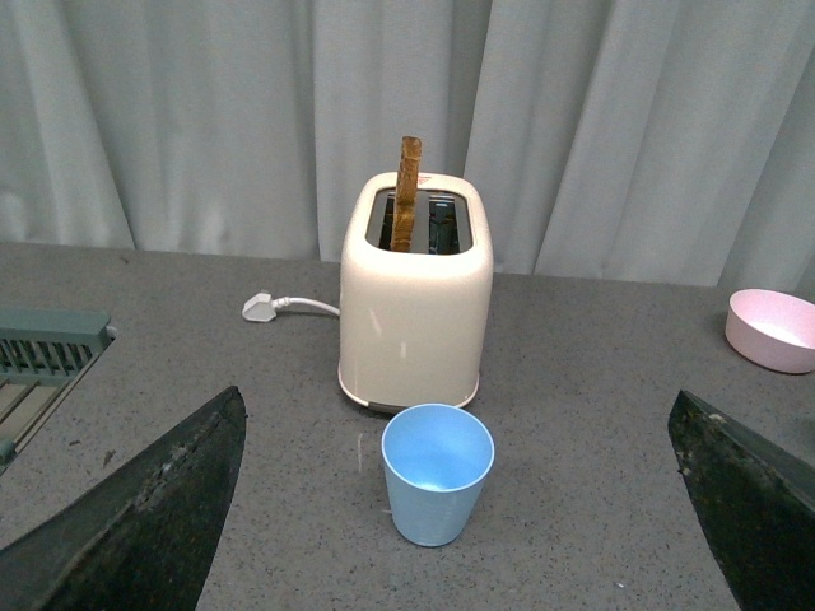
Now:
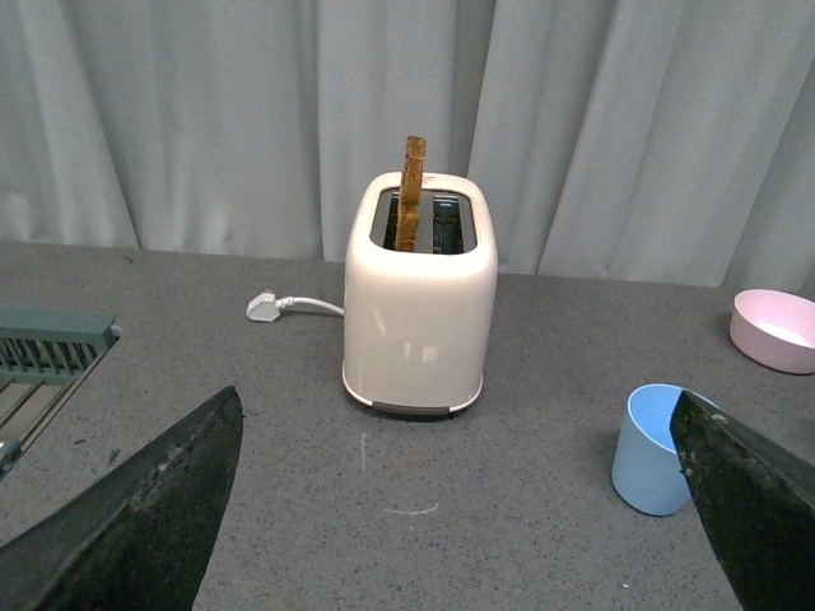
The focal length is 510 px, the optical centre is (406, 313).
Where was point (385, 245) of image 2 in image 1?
[380, 245]
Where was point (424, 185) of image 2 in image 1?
[420, 185]
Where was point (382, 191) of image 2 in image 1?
[378, 191]
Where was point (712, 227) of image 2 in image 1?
[708, 227]
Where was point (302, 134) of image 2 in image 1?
[298, 134]
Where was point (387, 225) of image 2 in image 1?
[383, 226]
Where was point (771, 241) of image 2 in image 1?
[766, 240]
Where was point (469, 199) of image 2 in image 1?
[465, 199]
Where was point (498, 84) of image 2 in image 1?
[494, 84]
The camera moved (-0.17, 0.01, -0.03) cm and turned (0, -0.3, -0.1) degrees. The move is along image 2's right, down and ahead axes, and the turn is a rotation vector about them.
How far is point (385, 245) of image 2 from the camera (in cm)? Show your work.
Match in image 1: (380, 245)
Lens distortion: small
With the camera's turn undone = (380, 245) rotated by (0, 0.3, 0.1) degrees = (383, 245)
Disparity in x = 383 - 385 = -2 px, too small to triangulate
Depth: about 42.9 cm
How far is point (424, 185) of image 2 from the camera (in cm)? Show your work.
Match in image 1: (420, 185)
Lens distortion: small
With the camera's turn undone = (420, 185) rotated by (0, 0.3, 0.1) degrees = (423, 185)
Disparity in x = 423 - 424 = -1 px, too small to triangulate
Depth: about 51.9 cm
